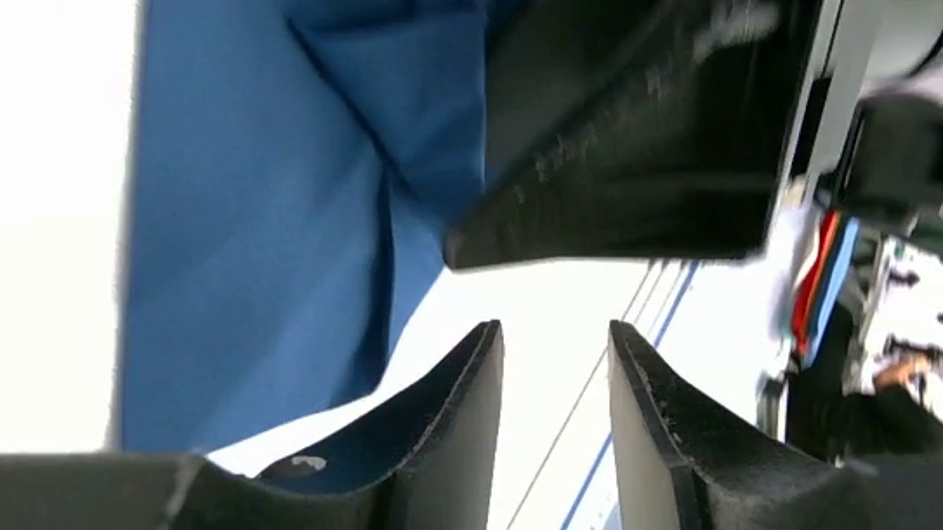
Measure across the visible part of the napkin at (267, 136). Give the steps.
Physical span: about 9.1 cm
Opposite edges: (136, 128), (484, 151)
Apparent span = sqrt((484 - 136)^2 + (151 - 128)^2) = 349 px
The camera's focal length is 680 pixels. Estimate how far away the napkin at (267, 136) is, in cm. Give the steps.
Depth = focal length * physical span / apparent span = 680 * 9.1 / 349 = 17.7 cm
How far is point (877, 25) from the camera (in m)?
0.14
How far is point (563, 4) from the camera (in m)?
0.19
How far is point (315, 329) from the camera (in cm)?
19.3
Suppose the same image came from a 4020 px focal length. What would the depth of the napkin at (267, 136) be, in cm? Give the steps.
Depth = focal length * physical span / apparent span = 4020 * 9.1 / 349 = 104.8 cm
